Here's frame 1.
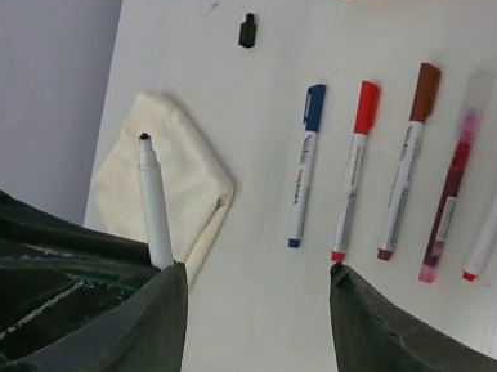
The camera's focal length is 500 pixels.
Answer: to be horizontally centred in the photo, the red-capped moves left.
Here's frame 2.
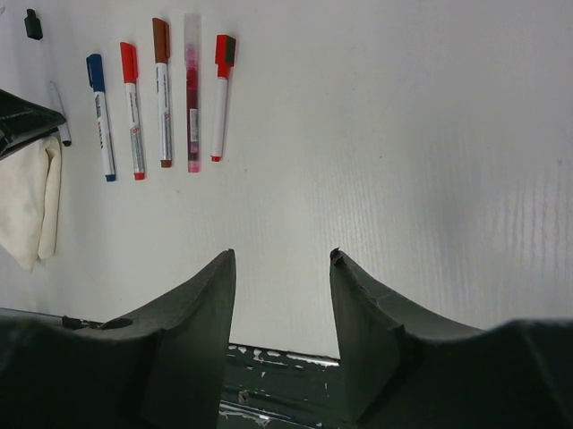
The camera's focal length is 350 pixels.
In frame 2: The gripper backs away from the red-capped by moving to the right.
